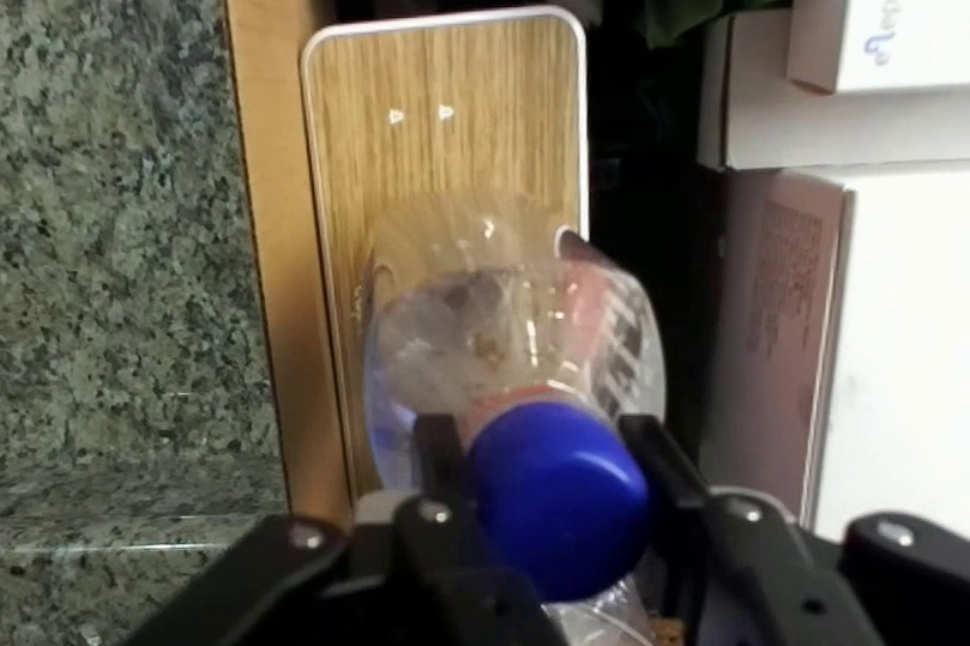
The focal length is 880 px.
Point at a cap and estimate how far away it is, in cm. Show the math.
Location: (564, 499)
Edge pixels: (504, 412), (614, 582)
Size in pixels = sqrt((614 - 504)**2 + (582 - 412)**2) = 202 px
Actual size ~ 3.4 cm
Distance = focal length * actual size / size in pixels = 880 * 3.4 / 202 = 14.8 cm
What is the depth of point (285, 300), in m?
0.259
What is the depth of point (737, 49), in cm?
29.0
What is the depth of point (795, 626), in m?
0.094
